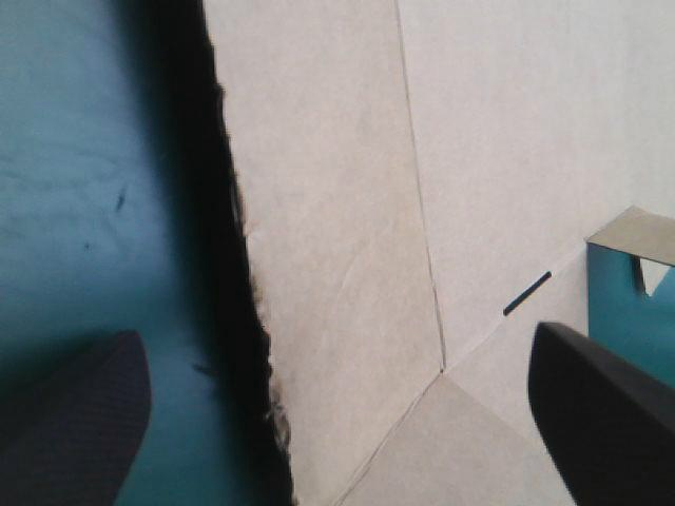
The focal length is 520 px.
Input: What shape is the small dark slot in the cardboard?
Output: It is a thin, straight slit.
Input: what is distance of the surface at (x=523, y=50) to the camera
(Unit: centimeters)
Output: 27.8
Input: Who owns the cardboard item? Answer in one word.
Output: Unknown
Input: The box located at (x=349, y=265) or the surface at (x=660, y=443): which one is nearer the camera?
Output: surface at (x=660, y=443)
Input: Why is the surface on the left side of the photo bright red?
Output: The surface on the left isn't red; it is a dark teal-blue.
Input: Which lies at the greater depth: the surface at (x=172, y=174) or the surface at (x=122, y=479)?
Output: surface at (x=172, y=174)
